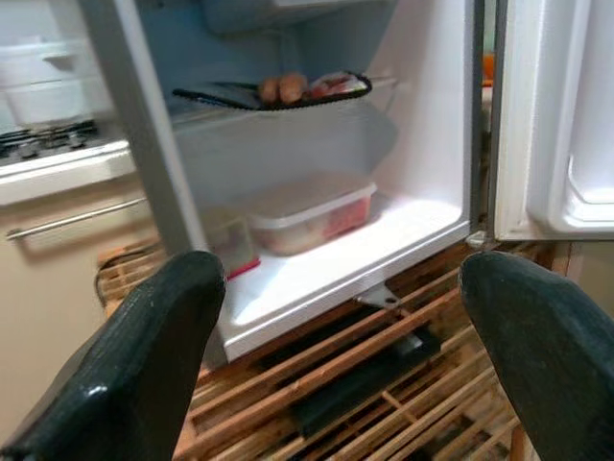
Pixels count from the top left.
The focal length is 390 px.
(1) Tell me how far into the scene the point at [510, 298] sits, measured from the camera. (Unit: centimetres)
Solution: 8.0 centimetres.
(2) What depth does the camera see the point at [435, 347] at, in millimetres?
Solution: 604 millimetres.
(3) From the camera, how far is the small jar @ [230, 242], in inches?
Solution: 18.6 inches.
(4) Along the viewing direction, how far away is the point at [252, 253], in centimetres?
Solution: 49.0 centimetres.
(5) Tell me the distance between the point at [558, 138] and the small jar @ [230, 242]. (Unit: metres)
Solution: 0.372 metres.
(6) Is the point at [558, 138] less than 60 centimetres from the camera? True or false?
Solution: True.
